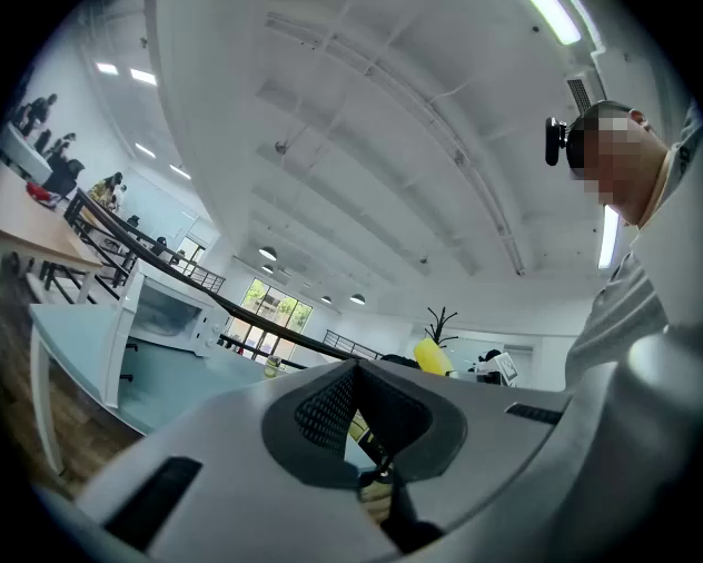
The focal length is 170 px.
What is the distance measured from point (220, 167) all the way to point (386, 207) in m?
3.286

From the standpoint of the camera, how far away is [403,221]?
130.75 inches

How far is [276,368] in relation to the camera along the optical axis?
2.259ft

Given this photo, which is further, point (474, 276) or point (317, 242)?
point (317, 242)

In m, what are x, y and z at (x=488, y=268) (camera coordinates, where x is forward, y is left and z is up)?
(3.228, -3.169, 0.287)

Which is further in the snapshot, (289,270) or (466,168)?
(289,270)

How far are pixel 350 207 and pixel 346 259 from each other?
202.8 cm

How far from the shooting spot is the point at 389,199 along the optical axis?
9.712 ft

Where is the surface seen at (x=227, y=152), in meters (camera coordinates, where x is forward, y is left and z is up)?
(2.118, 2.194, 2.254)

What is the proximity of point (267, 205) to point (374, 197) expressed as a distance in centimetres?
303.3

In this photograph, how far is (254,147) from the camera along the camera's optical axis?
8.441 feet

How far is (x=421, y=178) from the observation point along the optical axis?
2289 millimetres

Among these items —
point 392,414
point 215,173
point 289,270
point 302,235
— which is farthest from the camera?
point 289,270

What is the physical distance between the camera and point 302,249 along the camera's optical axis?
5291mm

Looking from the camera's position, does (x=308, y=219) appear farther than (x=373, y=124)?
Yes

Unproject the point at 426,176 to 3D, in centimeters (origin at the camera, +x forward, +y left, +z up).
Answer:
(220.2, -115.3, 162.2)

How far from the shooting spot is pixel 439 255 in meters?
3.704

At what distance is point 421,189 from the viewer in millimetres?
2485

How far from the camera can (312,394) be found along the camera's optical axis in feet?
0.215

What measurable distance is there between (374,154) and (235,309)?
2741mm

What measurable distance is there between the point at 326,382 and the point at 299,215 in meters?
4.837

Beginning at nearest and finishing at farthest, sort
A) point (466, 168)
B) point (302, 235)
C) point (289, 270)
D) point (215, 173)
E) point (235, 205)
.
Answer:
point (466, 168)
point (215, 173)
point (235, 205)
point (302, 235)
point (289, 270)

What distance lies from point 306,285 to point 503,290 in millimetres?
6803
